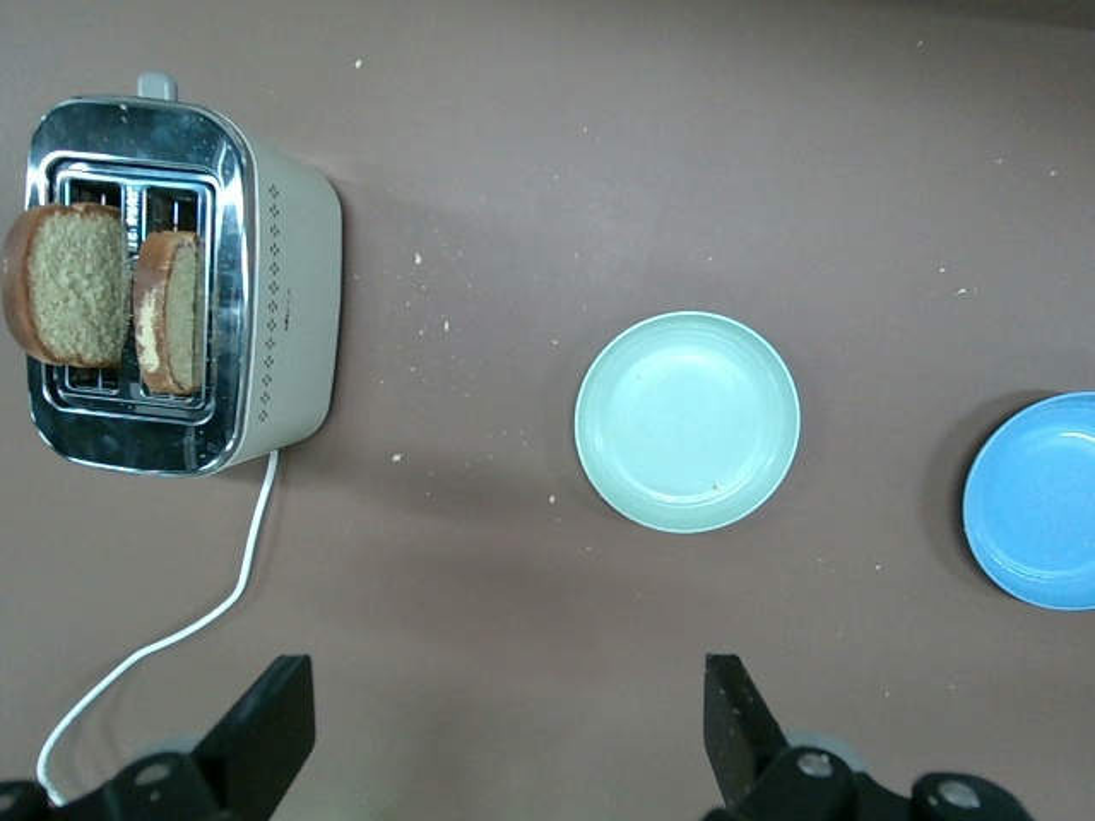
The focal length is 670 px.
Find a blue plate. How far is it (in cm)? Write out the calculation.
Location: (1029, 508)
Endpoints: (1029, 407), (1029, 602)
Span in the image = 602 - 407 = 195 px
Real span ~ 17.6 cm
Depth = focal length * real span / span in the image = 670 * 17.6 / 195 = 60.5 cm
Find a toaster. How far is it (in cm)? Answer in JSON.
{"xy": [173, 163], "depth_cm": 42.0}
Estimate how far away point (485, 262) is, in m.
0.596
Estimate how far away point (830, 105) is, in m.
0.565
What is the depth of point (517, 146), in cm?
58.2
